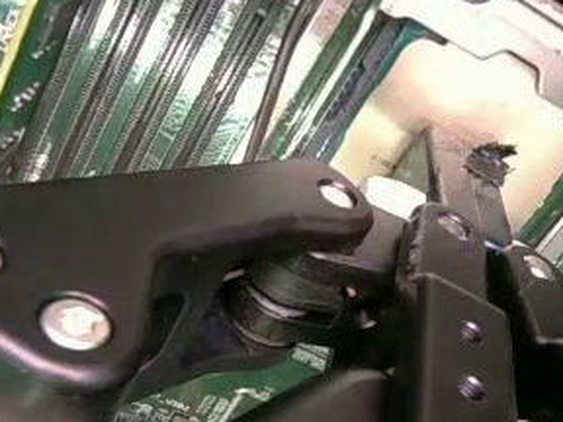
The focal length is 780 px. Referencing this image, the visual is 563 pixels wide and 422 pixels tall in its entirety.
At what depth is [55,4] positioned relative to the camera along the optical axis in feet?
0.441

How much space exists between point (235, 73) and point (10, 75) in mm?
43

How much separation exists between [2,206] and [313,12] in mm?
85

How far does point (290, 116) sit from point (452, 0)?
0.132 feet

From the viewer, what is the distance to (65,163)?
6.65 inches

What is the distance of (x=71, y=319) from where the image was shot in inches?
2.84

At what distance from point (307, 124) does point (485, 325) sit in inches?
2.97

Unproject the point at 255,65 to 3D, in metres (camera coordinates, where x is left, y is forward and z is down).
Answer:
(0.005, 0.156, -0.029)

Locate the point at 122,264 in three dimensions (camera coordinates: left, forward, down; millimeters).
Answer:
(16, 81, 5)

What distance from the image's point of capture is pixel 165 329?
0.097m

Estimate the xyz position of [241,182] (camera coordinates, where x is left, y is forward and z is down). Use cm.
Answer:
(0.5, 10.4, -0.4)

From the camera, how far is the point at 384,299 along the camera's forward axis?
113 millimetres

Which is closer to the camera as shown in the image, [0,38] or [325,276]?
[325,276]

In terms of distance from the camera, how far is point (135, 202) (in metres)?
0.091

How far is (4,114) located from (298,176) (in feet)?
0.194

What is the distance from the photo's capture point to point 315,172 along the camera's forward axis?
11.6 centimetres

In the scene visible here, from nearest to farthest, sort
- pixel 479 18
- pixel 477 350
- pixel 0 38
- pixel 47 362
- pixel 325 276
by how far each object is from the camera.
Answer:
pixel 47 362 < pixel 477 350 < pixel 325 276 < pixel 479 18 < pixel 0 38

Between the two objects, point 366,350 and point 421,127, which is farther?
point 421,127

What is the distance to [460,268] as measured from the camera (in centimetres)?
10.8

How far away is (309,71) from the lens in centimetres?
15.5

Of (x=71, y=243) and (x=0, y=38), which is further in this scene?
(x=0, y=38)

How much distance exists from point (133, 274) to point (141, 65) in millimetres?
85

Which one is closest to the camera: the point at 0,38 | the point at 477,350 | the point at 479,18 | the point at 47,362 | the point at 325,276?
the point at 47,362
